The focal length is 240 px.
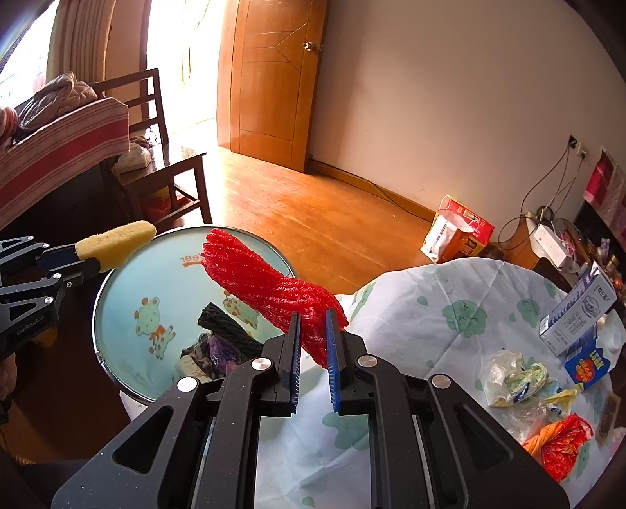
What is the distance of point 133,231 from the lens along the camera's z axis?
0.18 m

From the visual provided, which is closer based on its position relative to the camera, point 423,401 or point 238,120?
point 423,401

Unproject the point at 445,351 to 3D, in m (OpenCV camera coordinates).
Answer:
(0.122, 0.085, 0.181)

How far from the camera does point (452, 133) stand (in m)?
1.12

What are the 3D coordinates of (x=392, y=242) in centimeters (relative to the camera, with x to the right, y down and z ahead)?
(46.0, -7.9, 129.5)

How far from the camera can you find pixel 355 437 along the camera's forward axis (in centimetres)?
12.5

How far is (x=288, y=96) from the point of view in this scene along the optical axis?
1422 mm

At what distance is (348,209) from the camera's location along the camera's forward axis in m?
1.47

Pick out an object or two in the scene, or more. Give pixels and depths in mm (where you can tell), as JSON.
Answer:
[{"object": "red foam fruit net", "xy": [258, 274]}, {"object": "orange-red bag", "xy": [563, 438]}, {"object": "milk carton", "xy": [578, 313]}, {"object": "black net", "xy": [231, 327]}, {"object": "white cloth", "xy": [449, 313], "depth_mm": 210}, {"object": "blue packet", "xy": [587, 364]}]

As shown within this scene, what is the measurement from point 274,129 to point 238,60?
27.69 inches

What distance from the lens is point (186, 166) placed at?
821 mm

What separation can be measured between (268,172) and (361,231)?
867mm

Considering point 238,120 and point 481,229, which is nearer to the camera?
point 481,229

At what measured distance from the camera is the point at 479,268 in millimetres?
270

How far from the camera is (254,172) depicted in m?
1.71

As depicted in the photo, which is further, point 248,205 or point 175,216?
point 248,205

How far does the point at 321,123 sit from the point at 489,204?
1288mm

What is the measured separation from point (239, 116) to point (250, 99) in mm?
214
